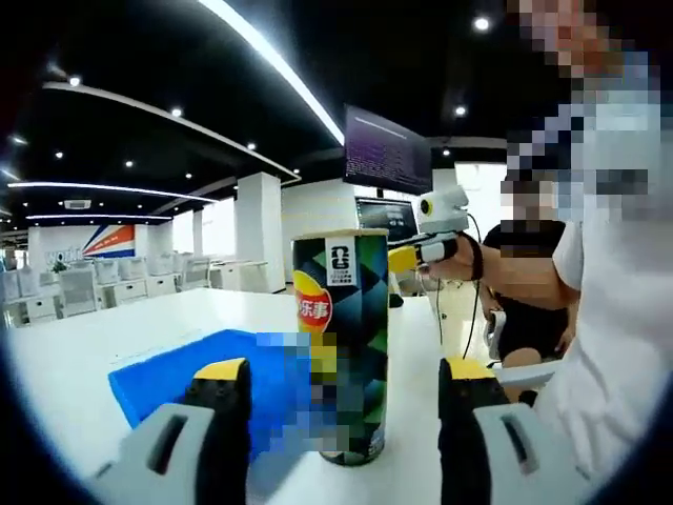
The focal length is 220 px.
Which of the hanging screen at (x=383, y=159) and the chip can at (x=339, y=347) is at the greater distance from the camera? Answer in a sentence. Of the pair the hanging screen at (x=383, y=159) and the chip can at (x=339, y=347), the one farther out is the hanging screen.
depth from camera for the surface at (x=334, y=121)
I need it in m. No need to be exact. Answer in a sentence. The distance from the camera to the surface at (x=334, y=121) is 2.5 m.
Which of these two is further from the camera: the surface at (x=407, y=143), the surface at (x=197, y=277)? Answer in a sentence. For the surface at (x=407, y=143) versus the surface at (x=197, y=277), the deeper object is the surface at (x=197, y=277).
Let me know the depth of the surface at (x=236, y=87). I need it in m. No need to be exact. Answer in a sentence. The range from the camera to the surface at (x=236, y=87) is 1.8 m.
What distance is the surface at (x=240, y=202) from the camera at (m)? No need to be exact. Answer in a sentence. The camera is separated from the surface at (x=240, y=202) by 4.4 m.
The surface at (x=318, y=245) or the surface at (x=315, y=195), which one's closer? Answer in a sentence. The nearer to the camera, of the surface at (x=315, y=195) and the surface at (x=318, y=245), is the surface at (x=318, y=245).
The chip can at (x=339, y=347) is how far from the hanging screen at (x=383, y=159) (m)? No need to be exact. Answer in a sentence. A straight line from the hanging screen at (x=383, y=159) to the chip can at (x=339, y=347) would be 1.0 m long.
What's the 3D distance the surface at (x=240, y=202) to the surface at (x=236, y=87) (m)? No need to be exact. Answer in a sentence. The straight-line distance between the surface at (x=240, y=202) and the surface at (x=236, y=87) is 2.8 m.
